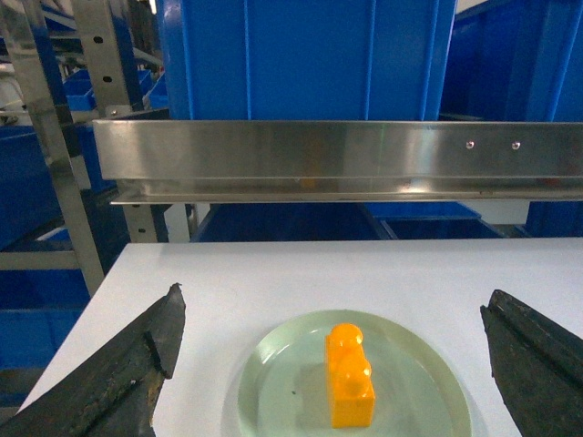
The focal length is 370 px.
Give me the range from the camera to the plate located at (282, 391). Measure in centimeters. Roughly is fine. Looks like 31 centimeters.
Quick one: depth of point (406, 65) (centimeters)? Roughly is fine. 40 centimeters.
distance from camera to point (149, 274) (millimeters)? Somewhere near 452 millimeters.
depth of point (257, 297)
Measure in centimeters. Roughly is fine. Point (257, 297) sits about 42 centimeters away.
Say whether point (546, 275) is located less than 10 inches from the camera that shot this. no
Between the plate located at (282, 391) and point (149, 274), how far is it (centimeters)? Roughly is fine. About 24 centimeters, straight-line.
